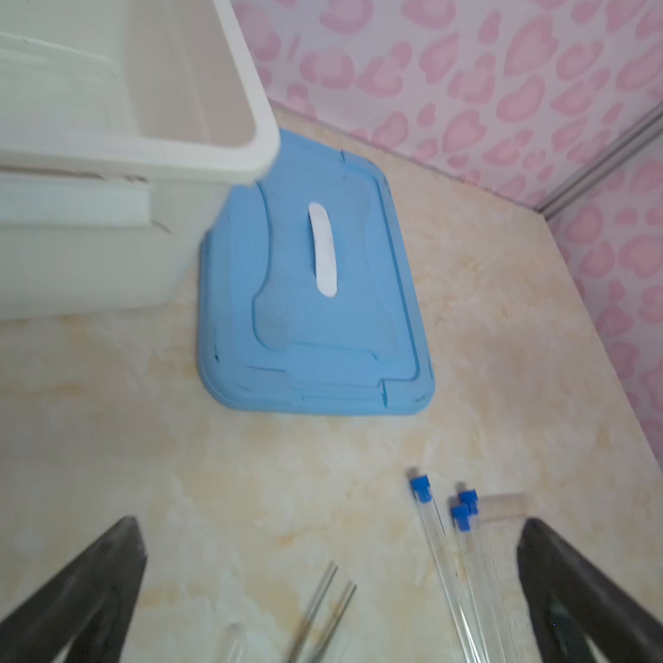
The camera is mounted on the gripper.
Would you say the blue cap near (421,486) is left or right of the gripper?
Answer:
right
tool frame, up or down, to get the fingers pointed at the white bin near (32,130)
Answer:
up
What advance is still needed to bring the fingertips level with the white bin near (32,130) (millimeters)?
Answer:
91 millimeters
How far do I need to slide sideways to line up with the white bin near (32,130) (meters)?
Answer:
0.104 meters left
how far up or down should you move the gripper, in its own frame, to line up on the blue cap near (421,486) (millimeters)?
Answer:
191 millimeters down
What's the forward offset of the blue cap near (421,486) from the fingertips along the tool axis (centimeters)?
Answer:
18.2 centimeters
